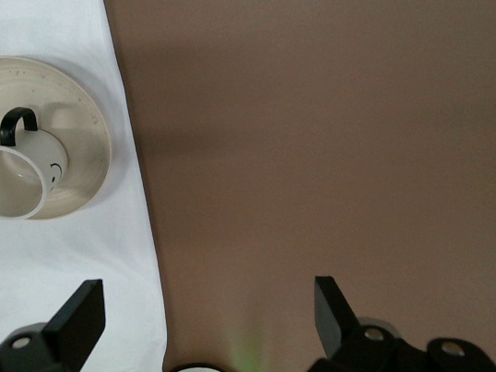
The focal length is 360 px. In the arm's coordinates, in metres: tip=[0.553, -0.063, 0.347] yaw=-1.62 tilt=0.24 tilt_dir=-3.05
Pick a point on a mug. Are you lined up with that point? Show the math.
Mug: at (10, 176)
Going straight down, the gripper lands at: (213, 109)
Gap right in the picture ≈ -0.283 m
Gap up in the picture ≈ -0.085 m
Picture right, in the arm's axes = (cos(yaw), sin(yaw)) = (cos(-1.62), sin(-1.62)) = (-0.049, -0.999)
Picture up, in the arm's axes = (-sin(yaw), cos(yaw)) = (0.999, -0.049)
Move = gap right × picture right + gap up × picture up = -0.283 × (-0.049, -0.999) + (-0.085) × (0.999, -0.049) = (-0.071, 0.287) m
New position = tip + move = (0.553, -0.063) + (-0.071, 0.287) = (0.482, 0.224) m
Distance to move = √((-0.071)² + 0.287²) = 0.296 m
Lined up (within 0.02 m)? 0.296 ≥ 0.02, so no
